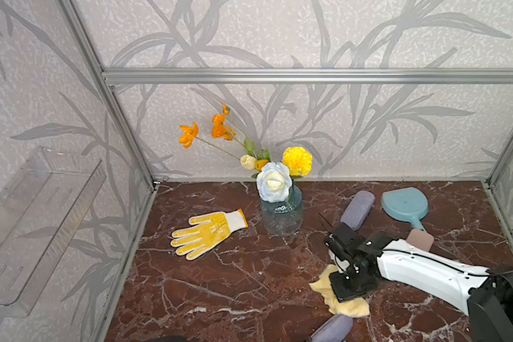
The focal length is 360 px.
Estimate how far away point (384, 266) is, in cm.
63.2
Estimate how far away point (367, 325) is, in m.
0.912
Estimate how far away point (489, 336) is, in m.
0.487
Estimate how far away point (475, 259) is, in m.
1.043
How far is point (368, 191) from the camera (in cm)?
117.6
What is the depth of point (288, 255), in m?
1.044
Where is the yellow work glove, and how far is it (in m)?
(205, 231), 1.095 m
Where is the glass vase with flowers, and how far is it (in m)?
(281, 200), 0.786 m
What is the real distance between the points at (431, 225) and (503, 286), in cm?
59.2
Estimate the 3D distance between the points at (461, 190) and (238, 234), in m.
0.751
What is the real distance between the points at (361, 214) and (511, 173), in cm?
52.8
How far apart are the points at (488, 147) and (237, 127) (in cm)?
81.5
